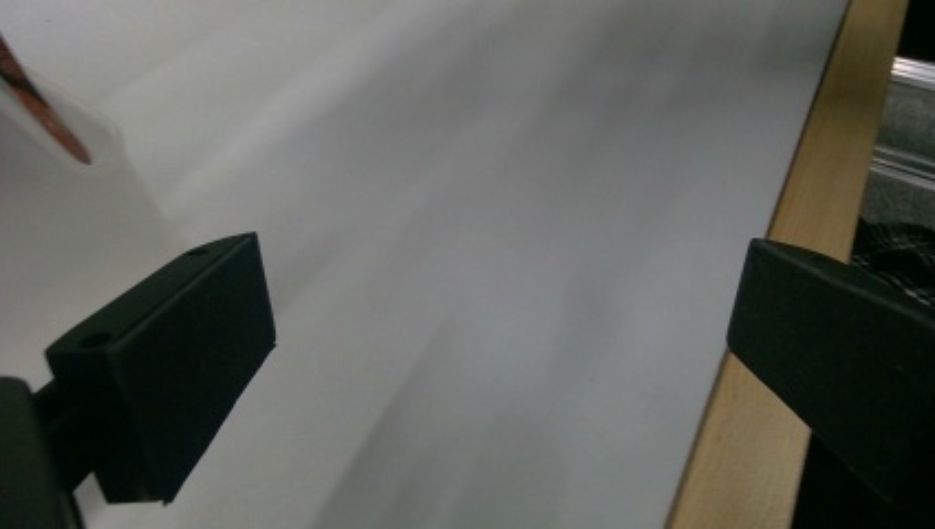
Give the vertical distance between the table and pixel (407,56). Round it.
About 0 inches

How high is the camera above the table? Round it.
About 5 inches

